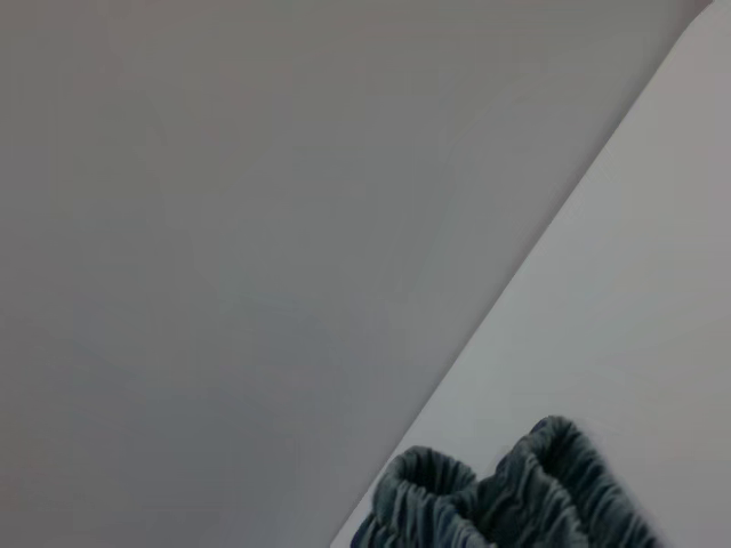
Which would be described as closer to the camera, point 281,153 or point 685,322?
point 685,322

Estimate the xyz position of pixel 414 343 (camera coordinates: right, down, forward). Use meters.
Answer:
(0.025, 0.041, 0.423)

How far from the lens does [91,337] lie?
35.8 cm

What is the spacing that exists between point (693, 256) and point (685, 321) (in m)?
0.029

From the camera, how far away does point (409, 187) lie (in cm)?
38.0

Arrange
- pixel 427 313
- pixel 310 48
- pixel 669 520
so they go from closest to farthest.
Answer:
pixel 669 520
pixel 310 48
pixel 427 313

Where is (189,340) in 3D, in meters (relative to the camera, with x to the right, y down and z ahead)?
(-0.099, 0.035, 0.375)

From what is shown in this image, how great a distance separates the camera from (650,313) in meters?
0.273

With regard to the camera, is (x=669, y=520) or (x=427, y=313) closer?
(x=669, y=520)

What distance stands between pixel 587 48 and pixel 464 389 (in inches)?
7.88

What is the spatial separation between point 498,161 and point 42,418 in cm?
28.2

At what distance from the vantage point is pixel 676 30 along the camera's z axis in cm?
37.8

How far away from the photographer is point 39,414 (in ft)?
1.198

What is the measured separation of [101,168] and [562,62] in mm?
244

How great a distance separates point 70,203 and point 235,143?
83 millimetres

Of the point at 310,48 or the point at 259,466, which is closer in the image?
the point at 310,48

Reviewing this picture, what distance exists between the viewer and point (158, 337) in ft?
1.211

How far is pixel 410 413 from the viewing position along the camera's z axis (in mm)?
445

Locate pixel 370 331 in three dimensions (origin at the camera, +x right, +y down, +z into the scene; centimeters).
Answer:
(-0.1, 3.3, 40.9)

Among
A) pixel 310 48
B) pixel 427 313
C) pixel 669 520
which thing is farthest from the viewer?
pixel 427 313

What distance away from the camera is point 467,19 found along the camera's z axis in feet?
1.155

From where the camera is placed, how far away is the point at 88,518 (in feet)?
1.303

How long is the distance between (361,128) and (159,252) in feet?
0.398
